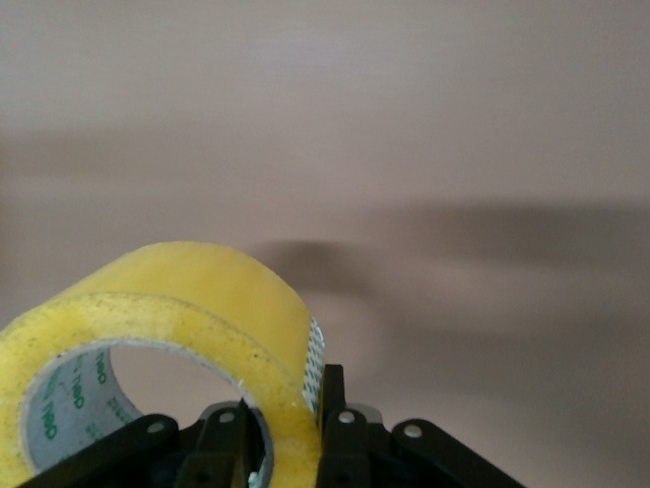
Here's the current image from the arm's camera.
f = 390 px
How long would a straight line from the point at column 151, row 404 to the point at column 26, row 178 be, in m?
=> Approximately 0.188 m
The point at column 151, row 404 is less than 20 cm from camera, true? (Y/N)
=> N
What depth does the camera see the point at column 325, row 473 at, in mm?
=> Approximately 88 mm
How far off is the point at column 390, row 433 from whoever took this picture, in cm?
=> Approximately 11.8 cm
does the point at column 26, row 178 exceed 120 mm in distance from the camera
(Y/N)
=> Y
